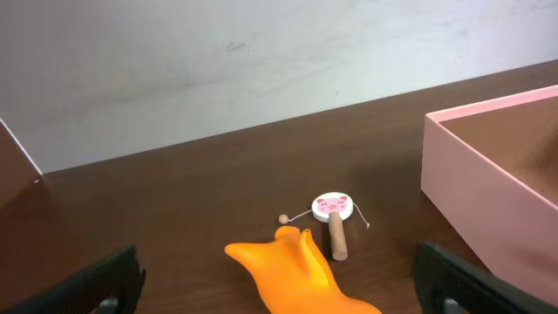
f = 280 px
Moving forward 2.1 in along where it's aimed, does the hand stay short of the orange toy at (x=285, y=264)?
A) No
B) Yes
B)
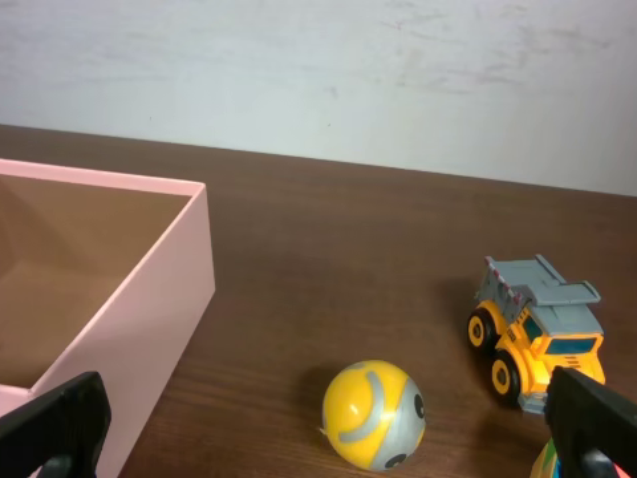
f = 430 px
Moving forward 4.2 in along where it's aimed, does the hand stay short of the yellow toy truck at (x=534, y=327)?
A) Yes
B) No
A)
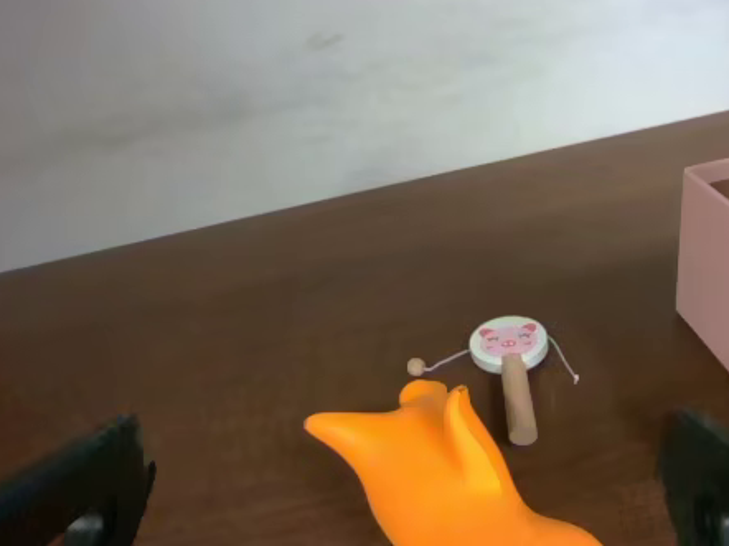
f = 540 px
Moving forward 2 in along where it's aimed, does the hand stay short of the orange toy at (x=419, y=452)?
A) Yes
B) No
A)
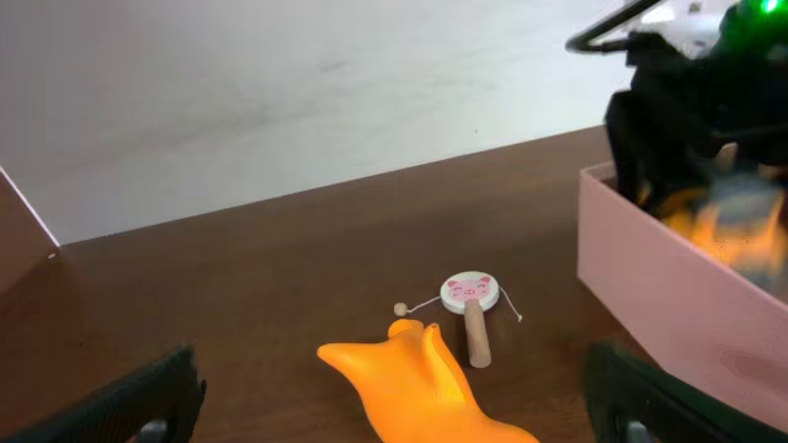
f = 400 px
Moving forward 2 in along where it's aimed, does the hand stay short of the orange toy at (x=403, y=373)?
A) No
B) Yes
B)
